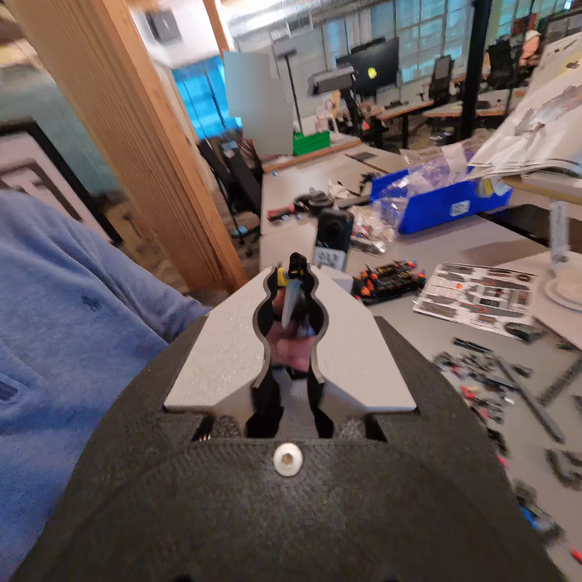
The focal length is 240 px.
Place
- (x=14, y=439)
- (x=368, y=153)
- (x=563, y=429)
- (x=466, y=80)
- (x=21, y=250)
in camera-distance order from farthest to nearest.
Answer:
(x=368, y=153) > (x=466, y=80) > (x=21, y=250) > (x=563, y=429) > (x=14, y=439)

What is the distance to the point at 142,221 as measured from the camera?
2.99m

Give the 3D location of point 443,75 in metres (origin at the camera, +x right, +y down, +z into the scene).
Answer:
(2.641, -3.729, 4.233)

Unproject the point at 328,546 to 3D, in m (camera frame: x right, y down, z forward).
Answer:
(0.006, 0.041, 0.039)

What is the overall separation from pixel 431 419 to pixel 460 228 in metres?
0.68

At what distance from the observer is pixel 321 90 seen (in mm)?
1651

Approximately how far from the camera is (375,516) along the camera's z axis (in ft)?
0.14

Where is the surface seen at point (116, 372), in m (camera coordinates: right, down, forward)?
(-0.217, 0.101, 0.304)

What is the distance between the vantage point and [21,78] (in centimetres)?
291.6

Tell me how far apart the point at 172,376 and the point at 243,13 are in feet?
23.89

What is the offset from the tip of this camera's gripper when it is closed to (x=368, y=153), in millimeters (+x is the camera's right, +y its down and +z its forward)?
(482, -838, 1363)

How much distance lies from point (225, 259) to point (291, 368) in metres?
0.63

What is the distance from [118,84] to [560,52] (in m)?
0.82

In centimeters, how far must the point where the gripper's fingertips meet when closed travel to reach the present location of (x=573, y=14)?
96.3

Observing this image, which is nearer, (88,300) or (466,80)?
(88,300)

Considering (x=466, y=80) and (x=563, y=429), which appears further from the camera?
(x=466, y=80)

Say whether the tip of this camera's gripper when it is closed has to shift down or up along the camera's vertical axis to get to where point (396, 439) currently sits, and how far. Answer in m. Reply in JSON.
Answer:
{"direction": "down", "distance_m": 0.049}

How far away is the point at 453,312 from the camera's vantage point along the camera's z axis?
0.41 meters

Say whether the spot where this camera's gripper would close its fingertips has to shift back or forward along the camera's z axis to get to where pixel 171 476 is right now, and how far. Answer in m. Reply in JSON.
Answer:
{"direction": "back", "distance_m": 0.106}

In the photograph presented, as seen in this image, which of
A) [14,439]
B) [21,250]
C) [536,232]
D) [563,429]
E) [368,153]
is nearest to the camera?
[14,439]

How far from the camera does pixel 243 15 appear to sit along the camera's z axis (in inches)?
190.72

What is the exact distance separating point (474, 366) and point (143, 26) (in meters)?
6.71

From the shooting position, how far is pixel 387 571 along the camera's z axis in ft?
0.12

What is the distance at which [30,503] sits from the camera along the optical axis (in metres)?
0.20

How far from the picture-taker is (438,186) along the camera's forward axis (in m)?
0.58

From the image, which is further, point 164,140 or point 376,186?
point 376,186

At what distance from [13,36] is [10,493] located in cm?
499.9
